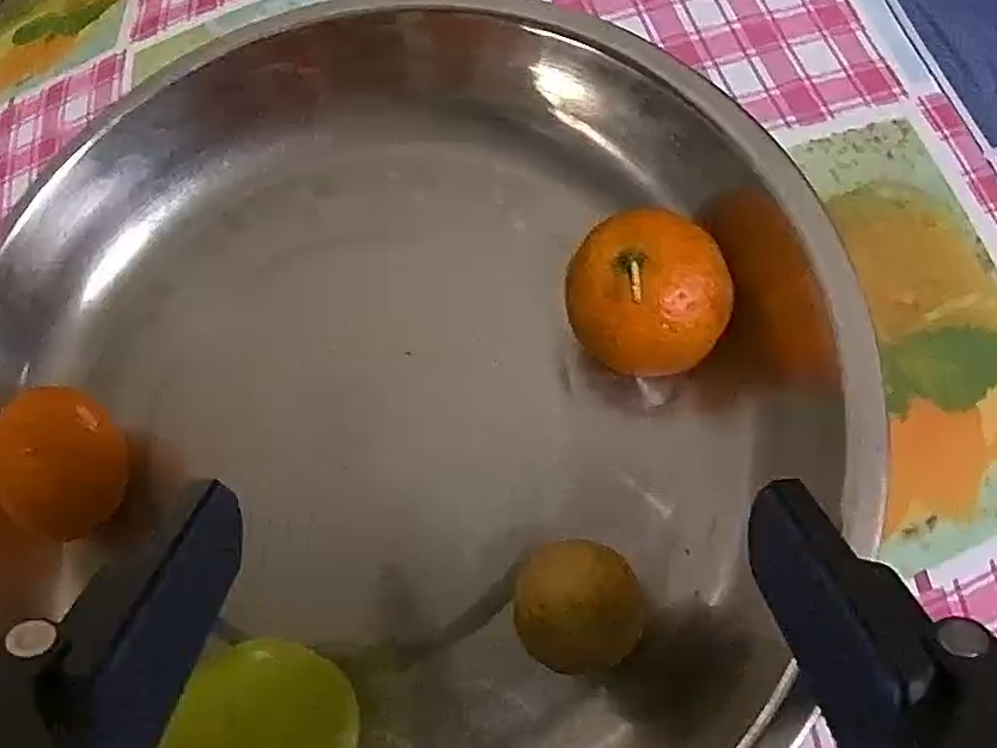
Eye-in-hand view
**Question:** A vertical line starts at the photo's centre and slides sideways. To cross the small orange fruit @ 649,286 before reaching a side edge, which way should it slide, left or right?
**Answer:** right

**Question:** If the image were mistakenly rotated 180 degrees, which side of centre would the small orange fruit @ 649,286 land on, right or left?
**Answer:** left

